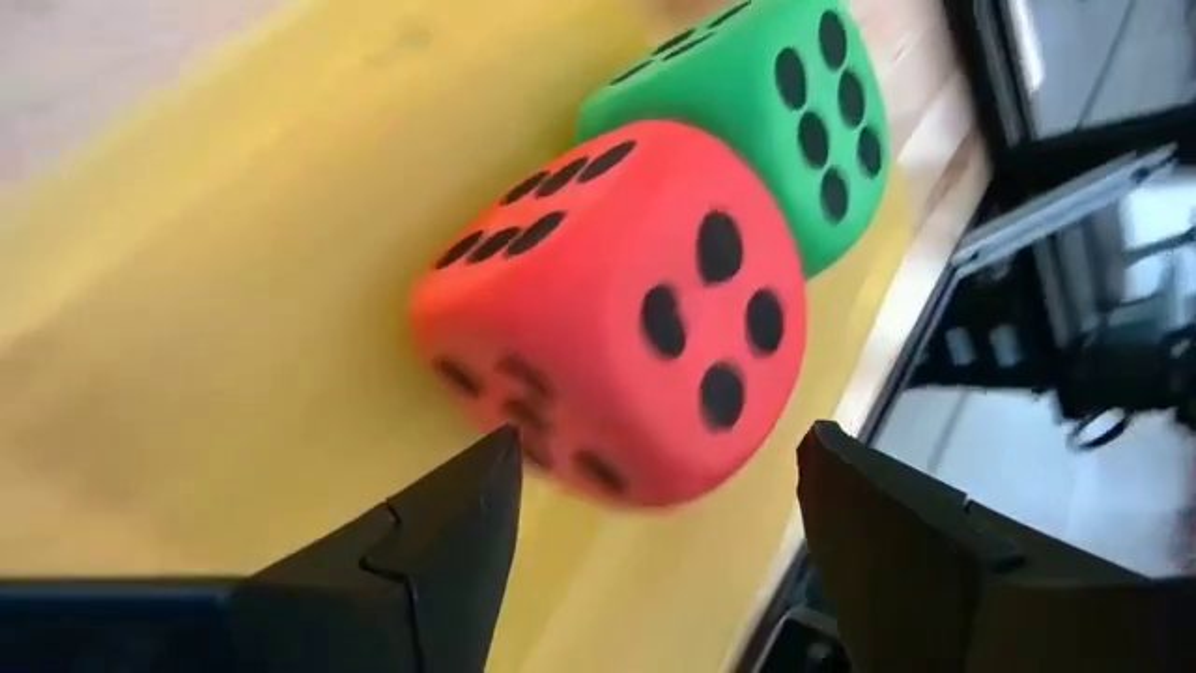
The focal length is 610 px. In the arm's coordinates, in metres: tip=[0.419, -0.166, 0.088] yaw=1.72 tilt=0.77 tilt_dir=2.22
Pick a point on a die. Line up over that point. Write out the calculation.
Die: at (761, 75)
Where the gripper would land: (546, 426)
Error right in the image ~ 0.056 m
Error up in the image ~ 0.088 m
Image right, in the arm's axes = (cos(yaw), sin(yaw)) = (cos(1.72), sin(1.72)) = (-0.149, 0.989)
Image up, in the arm's axes = (-sin(yaw), cos(yaw)) = (-0.989, -0.149)
Move = error right * image right + error up * image up = 0.056 * (-0.149, 0.989) + 0.088 * (-0.989, -0.149) = (-0.095, 0.042) m
Target = tip + move = (0.419, -0.166) + (-0.095, 0.042) = (0.324, -0.124) m
Length of the move = sqrt((-0.095)**2 + 0.042**2) = 0.104 m
Already lined up (within 0.02 m)? 0.104 >= 0.02, so no
